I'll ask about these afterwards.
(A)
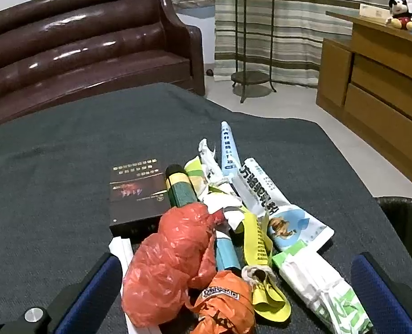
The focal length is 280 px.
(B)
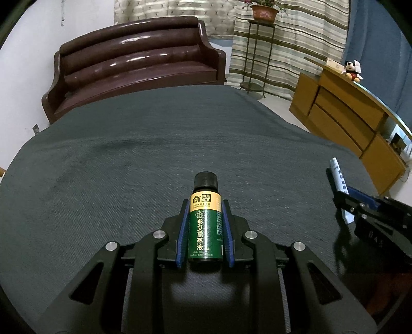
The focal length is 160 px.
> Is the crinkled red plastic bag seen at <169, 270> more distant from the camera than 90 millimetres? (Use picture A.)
yes
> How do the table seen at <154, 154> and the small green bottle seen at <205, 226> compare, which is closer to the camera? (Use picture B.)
the small green bottle
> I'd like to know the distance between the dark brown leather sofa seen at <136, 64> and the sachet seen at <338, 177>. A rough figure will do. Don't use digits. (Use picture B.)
one thousand nine hundred five millimetres
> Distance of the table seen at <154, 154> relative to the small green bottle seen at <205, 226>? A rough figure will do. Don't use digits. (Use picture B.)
one hundred twenty-two millimetres
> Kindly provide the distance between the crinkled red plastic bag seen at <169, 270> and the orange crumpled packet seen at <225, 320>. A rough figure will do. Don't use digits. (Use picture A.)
forty-five millimetres
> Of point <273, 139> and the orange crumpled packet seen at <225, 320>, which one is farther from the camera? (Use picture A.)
point <273, 139>
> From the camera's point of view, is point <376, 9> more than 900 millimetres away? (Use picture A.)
yes
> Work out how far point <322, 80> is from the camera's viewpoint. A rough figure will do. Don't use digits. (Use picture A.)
one thousand six hundred fifty-four millimetres
